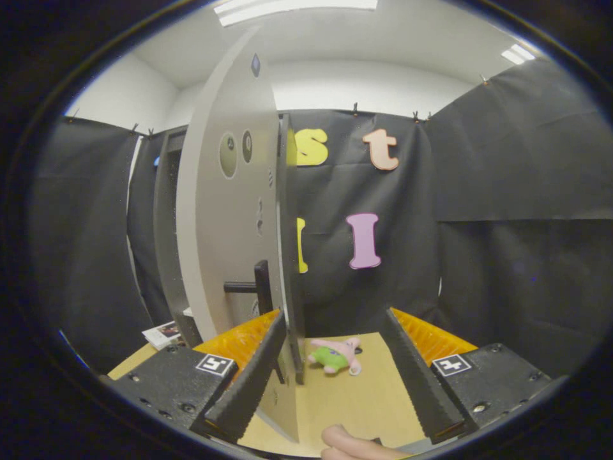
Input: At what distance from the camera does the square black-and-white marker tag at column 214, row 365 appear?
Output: 7 cm
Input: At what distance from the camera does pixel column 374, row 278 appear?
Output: 97 cm
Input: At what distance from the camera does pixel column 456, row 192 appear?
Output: 70 cm
